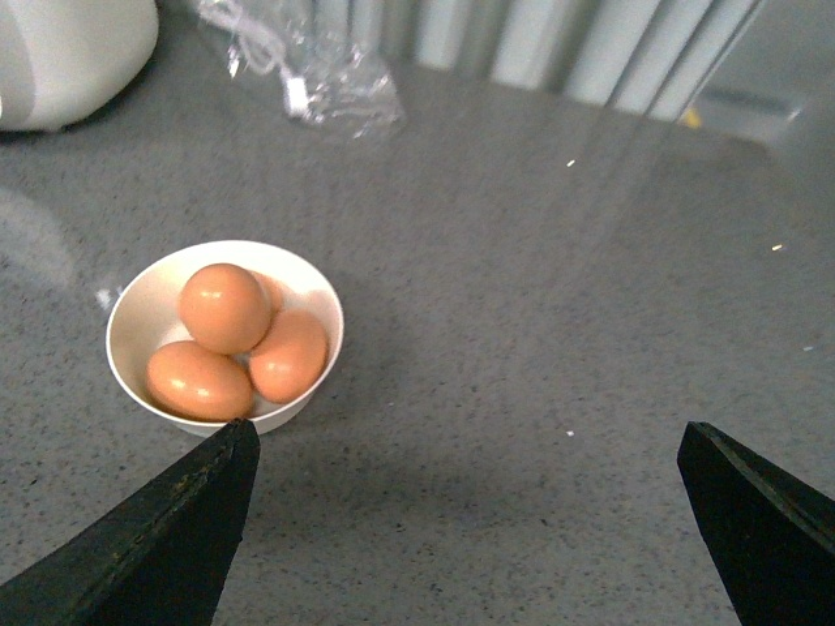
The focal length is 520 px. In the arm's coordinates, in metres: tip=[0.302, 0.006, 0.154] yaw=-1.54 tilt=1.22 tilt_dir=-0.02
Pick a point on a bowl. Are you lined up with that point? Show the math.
Bowl: at (144, 322)
Going straight down, the gripper lands at: (374, 620)
Gap right in the picture: about -0.139 m
Gap up in the picture: about 0.134 m
Picture right, in the arm's axes = (cos(yaw), sin(yaw)) = (cos(-1.54), sin(-1.54)) = (0.031, -1.000)
Picture up, in the arm's axes = (-sin(yaw), cos(yaw)) = (1.000, 0.031)
Move = gap right * picture right + gap up * picture up = -0.139 * (0.031, -1.000) + 0.134 * (1.000, 0.031) = (0.130, 0.143) m
Target = tip + move = (0.302, 0.006) + (0.130, 0.143) = (0.432, 0.149) m
Length of the move = sqrt(0.130^2 + 0.143^2) = 0.193 m
Lined up (within 0.02 m)? 0.193 >= 0.02, so no
